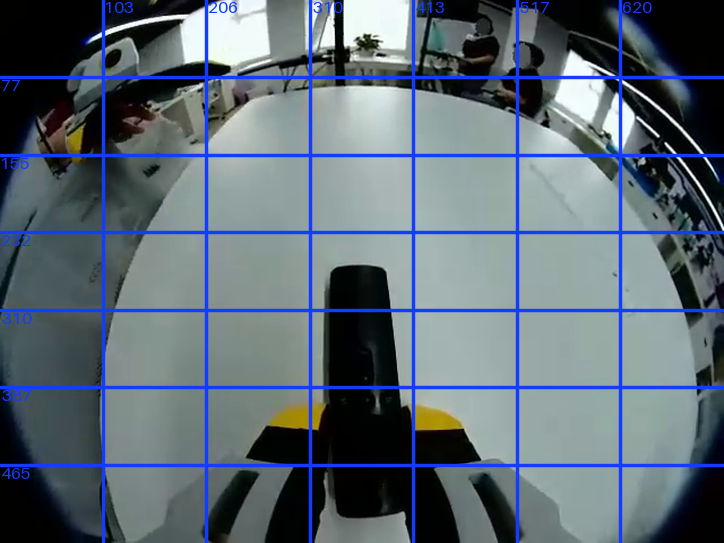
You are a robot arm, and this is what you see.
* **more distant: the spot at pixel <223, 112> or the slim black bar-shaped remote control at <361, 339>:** The spot at pixel <223, 112>.
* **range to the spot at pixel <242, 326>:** 14 cm.
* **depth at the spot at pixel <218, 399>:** 12 cm.
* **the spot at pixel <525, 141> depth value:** 36 cm.
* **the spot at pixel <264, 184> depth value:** 22 cm.
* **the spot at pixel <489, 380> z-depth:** 13 cm.
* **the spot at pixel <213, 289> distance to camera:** 16 cm.
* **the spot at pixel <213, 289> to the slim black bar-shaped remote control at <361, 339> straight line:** 12 cm.
